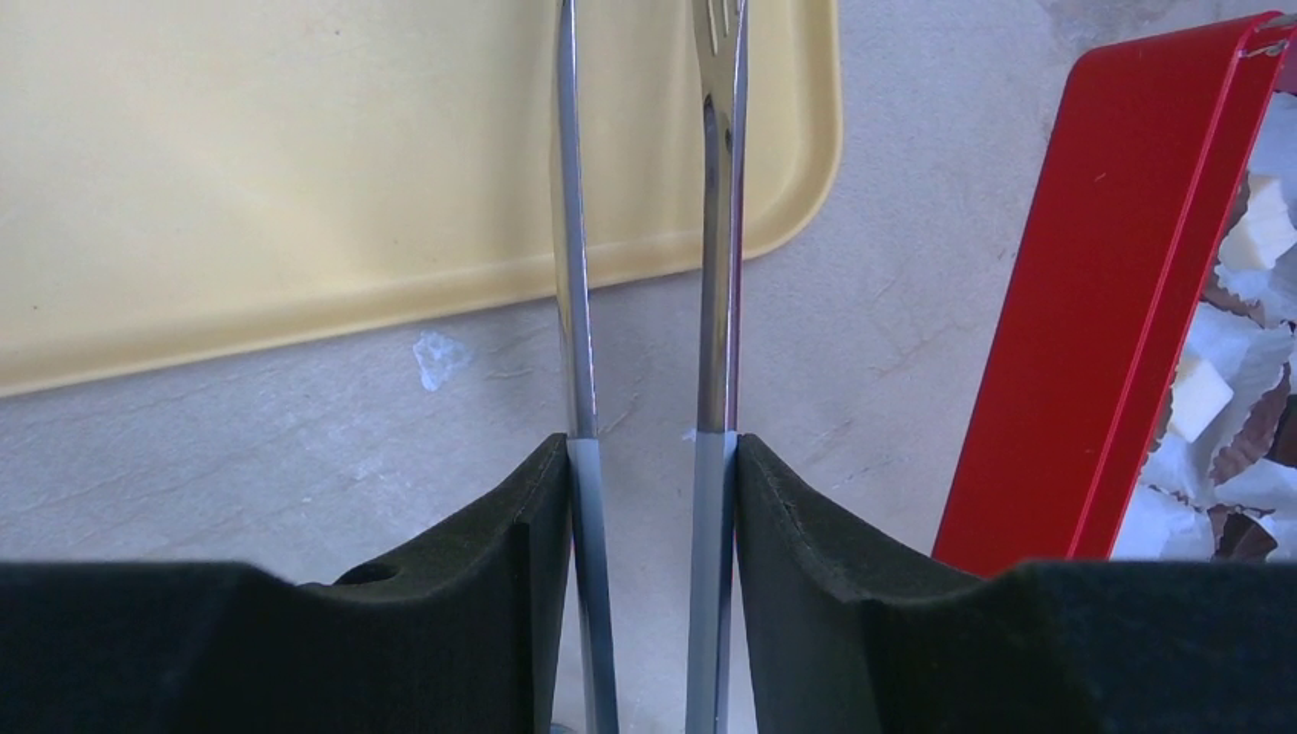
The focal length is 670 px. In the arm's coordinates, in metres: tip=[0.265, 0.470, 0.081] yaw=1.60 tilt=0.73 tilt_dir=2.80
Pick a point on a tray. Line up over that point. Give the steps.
Tray: pixel (1169, 92)
Going straight down, the gripper lands at: (594, 383)
Offset right in the picture ≈ 0.167 m
Offset up in the picture ≈ 0.086 m
Picture right, in the arm's axes = (cos(yaw), sin(yaw)) = (cos(1.60), sin(1.60)) = (-0.029, 1.000)
Picture up, in the arm's axes = (-sin(yaw), cos(yaw)) = (-1.000, -0.029)
Move = offset right · picture right + offset up · picture up = 0.167 · (-0.029, 1.000) + 0.086 · (-1.000, -0.029) = (-0.091, 0.165) m
Goal = tip + move = (0.265, 0.470) + (-0.091, 0.165) = (0.174, 0.635) m
Length of the move = √((-0.091)² + 0.165²) = 0.188 m
Lined up to begin with (within 0.02 m)? 0.188 ≥ 0.02, so no
